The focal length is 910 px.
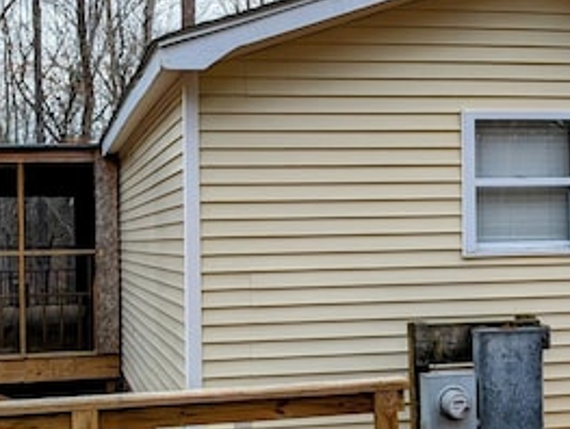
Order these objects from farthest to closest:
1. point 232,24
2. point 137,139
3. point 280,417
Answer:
point 137,139, point 232,24, point 280,417

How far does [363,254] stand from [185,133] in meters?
1.36

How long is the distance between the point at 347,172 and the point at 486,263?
1.10 m

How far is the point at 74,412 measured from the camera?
3075mm

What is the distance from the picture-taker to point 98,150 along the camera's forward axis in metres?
9.25

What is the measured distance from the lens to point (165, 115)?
20.8 ft

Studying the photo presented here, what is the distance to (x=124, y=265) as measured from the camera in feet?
30.2

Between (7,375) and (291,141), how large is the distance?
4.93 m

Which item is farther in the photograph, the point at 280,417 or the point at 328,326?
the point at 328,326

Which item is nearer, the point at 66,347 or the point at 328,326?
the point at 328,326

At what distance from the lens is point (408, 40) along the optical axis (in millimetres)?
5905

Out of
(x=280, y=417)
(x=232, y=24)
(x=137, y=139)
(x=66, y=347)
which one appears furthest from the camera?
(x=66, y=347)

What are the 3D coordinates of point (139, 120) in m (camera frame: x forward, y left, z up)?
(7.11, 1.14, 0.73)

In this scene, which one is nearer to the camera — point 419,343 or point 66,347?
point 419,343

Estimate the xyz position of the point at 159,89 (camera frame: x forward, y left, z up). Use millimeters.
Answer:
(5970, 824, 808)

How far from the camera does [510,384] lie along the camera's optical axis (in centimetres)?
539

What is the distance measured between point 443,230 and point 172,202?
5.90ft

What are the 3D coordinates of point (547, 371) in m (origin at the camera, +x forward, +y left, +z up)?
(6.02, -1.73, -1.04)

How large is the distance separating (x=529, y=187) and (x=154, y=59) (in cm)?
258

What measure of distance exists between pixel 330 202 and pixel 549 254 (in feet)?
4.97

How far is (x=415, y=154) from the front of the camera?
19.3 feet

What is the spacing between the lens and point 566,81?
6.15 metres

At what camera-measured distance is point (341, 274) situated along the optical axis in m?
5.75
